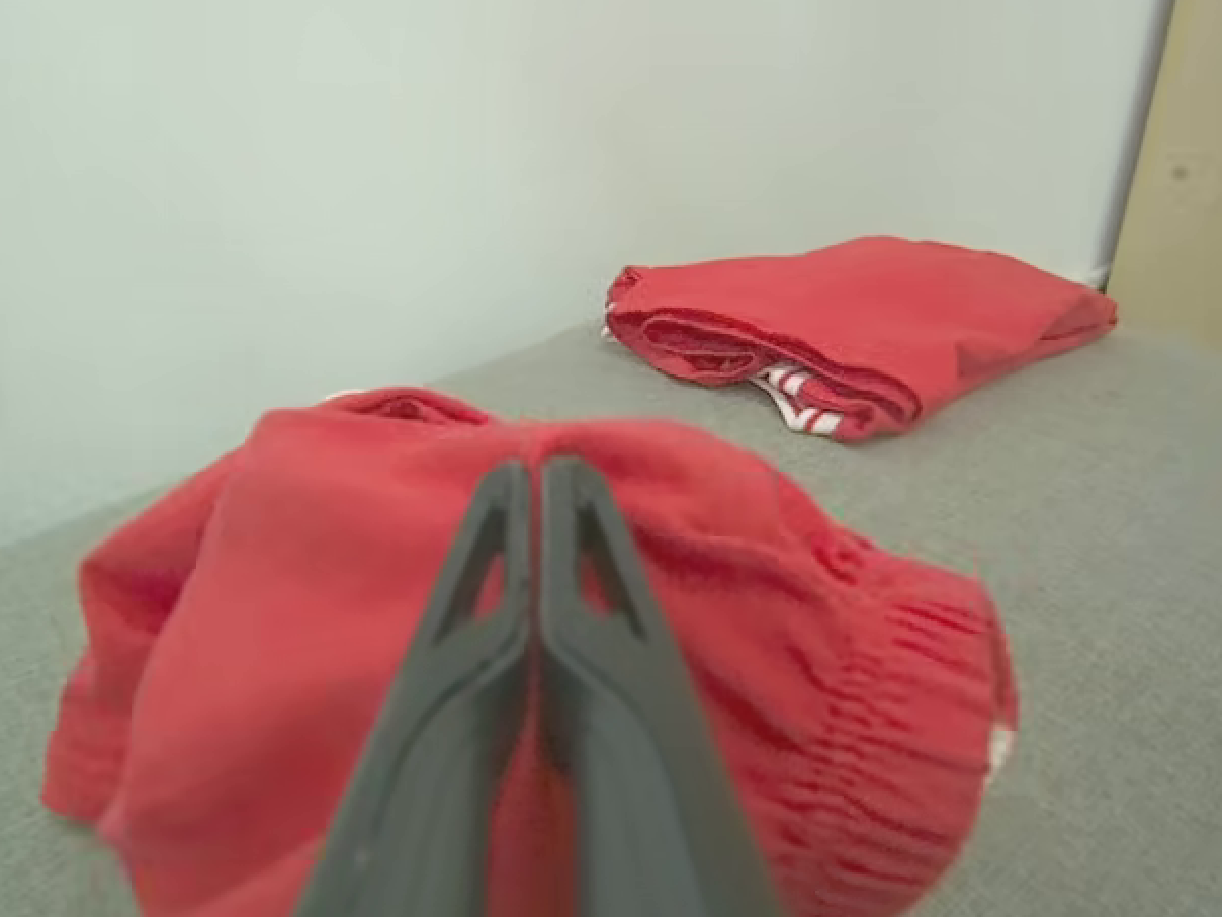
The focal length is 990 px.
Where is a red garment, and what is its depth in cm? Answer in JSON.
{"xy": [875, 324], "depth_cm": 43.4}
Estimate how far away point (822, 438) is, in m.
0.394
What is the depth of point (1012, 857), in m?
0.231
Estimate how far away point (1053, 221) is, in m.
1.119
